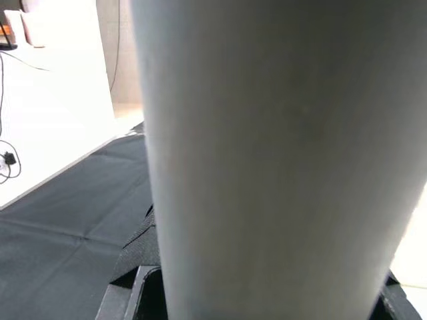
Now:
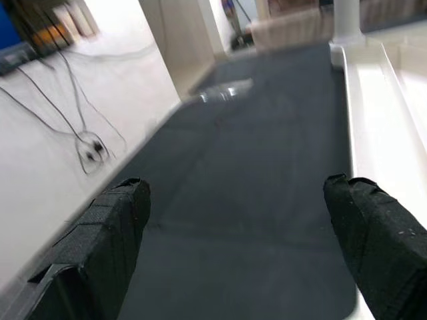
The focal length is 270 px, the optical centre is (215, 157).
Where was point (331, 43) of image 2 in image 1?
hidden
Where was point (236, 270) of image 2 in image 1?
hidden
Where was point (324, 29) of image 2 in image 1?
hidden
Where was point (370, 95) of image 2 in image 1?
hidden
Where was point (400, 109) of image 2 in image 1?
hidden
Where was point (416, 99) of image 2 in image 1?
hidden
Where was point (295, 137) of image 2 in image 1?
hidden
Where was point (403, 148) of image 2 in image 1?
hidden
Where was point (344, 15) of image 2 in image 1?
hidden
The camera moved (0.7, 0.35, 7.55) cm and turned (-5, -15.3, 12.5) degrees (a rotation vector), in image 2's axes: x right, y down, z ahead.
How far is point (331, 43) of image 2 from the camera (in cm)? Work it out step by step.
Match in image 1: hidden, so can't triangulate
Depth by eye ≈ 45.0 cm
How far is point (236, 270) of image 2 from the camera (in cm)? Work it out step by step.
Match in image 1: hidden, so can't triangulate
Depth by eye ≈ 22.8 cm
